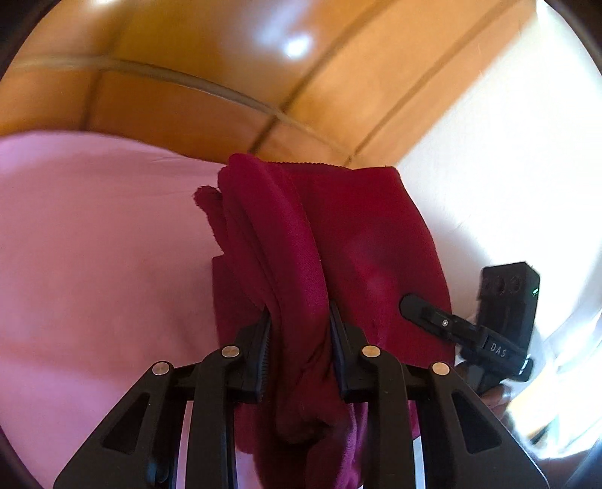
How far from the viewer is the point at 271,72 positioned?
344mm

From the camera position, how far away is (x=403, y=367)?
7.0 cm

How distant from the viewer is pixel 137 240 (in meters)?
0.195

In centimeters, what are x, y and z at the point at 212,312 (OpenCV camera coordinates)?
(-8.6, 5.9, 20.3)

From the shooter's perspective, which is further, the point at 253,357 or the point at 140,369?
the point at 140,369

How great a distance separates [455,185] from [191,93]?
986 mm

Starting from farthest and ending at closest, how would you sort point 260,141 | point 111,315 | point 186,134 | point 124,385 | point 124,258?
point 260,141, point 186,134, point 124,258, point 111,315, point 124,385

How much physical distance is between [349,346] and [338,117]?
60.4 centimetres

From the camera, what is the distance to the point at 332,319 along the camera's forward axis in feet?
0.321

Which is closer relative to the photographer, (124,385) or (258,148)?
(124,385)

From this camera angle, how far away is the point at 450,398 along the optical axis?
1.92 inches

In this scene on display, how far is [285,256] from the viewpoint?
10.1 centimetres

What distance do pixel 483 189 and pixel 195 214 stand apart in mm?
1029

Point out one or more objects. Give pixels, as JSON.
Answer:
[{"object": "dark red garment", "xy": [338, 240]}]

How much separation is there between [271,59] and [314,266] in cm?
42.7

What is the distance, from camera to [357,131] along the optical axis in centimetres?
61.9

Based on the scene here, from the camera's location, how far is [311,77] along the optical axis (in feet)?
1.292

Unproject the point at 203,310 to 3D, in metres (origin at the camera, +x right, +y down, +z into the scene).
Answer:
(-0.093, 0.056, 0.199)
